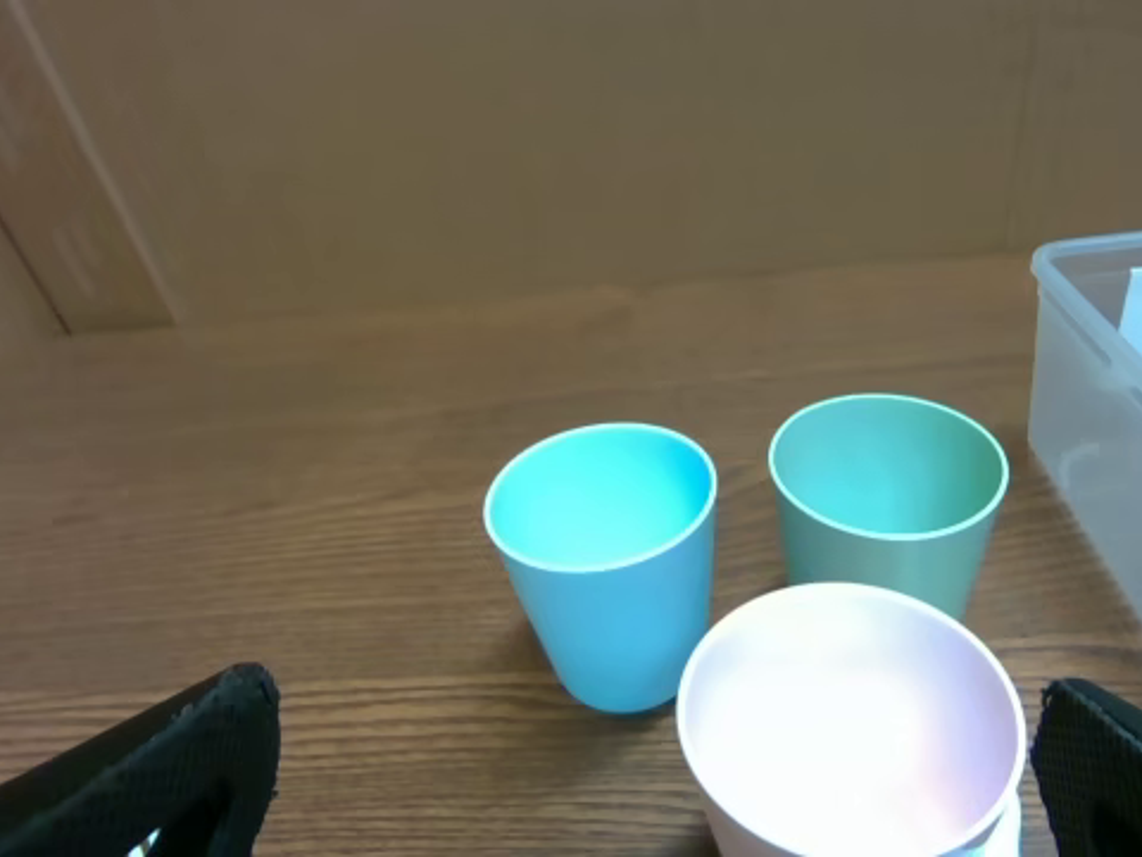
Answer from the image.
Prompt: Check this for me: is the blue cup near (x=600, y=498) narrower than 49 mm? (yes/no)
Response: No

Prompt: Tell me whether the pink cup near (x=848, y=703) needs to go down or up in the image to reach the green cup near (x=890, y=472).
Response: Up

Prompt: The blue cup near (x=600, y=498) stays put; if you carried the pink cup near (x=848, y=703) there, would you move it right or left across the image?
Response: Left

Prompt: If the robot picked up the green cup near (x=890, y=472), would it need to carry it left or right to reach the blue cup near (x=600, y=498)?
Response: Left

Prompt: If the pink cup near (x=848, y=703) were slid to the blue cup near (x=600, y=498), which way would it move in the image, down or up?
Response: Up

